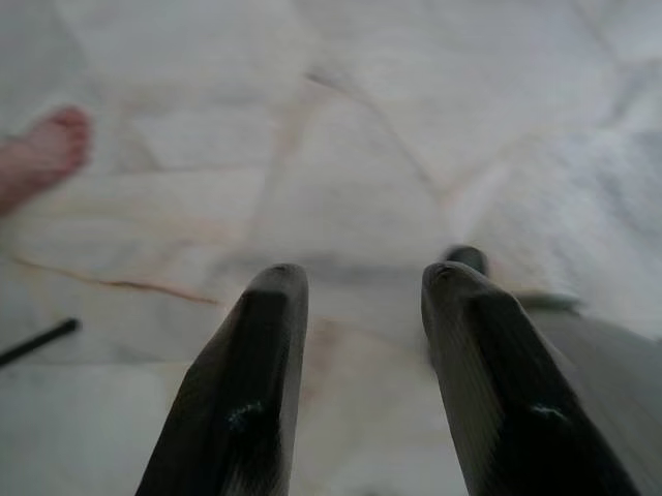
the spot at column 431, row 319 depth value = 0.094 metres
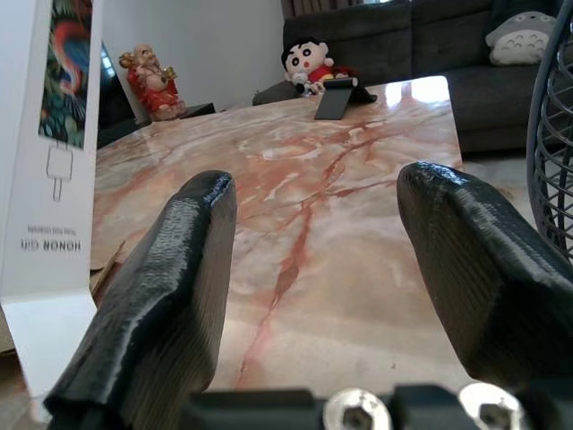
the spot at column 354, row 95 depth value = 0.646 metres
